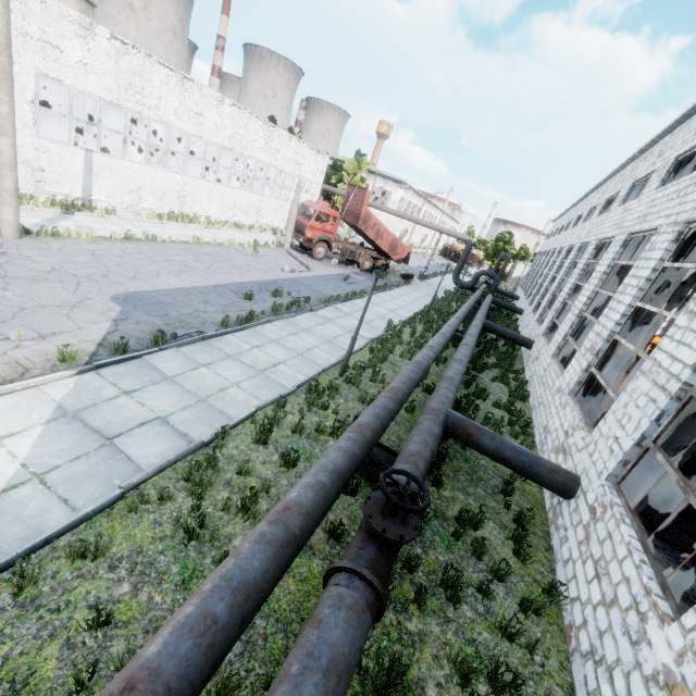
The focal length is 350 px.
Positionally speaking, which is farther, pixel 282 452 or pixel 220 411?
pixel 220 411

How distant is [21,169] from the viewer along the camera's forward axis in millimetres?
15398

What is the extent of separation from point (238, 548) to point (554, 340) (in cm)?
1548

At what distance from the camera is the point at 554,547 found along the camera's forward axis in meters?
6.93

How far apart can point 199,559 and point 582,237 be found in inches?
970

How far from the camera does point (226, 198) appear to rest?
26312 millimetres

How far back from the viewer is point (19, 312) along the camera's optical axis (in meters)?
8.13

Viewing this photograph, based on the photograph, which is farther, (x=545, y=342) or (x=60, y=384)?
(x=545, y=342)

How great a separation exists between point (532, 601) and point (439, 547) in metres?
1.49

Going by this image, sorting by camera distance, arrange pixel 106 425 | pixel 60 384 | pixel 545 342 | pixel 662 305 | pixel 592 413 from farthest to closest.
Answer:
pixel 545 342 → pixel 592 413 → pixel 662 305 → pixel 60 384 → pixel 106 425

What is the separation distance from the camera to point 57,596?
12.4 feet

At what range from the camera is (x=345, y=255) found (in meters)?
26.8

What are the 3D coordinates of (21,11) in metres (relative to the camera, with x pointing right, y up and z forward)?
(-12.57, 12.94, 13.38)

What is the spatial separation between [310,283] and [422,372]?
37.3 feet

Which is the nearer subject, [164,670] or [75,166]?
[164,670]

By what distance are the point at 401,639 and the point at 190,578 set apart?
9.29 feet

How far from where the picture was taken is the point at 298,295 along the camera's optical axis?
16.5 m

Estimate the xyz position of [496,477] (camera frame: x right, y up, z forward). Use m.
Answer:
(3.64, -3.18, 8.52)

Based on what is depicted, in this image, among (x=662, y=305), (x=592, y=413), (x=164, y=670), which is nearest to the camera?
(x=164, y=670)

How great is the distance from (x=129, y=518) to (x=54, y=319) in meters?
6.20

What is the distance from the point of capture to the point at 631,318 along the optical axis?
30.5 ft

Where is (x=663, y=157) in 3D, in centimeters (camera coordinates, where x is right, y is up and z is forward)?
(1160, 701, 1277)

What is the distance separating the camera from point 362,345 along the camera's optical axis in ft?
43.2
